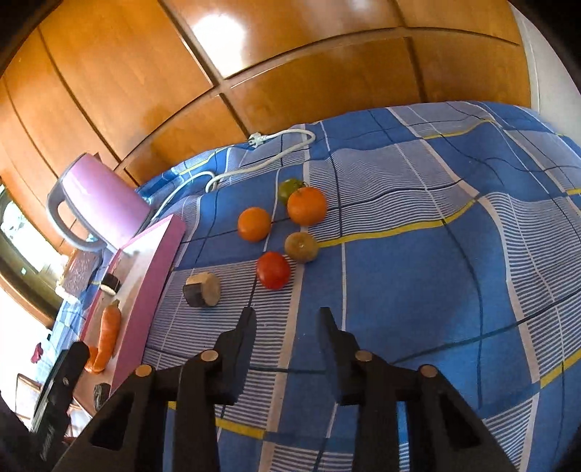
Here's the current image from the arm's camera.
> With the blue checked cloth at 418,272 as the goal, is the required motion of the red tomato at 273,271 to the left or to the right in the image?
right
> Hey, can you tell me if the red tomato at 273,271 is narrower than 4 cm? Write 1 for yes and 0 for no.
1
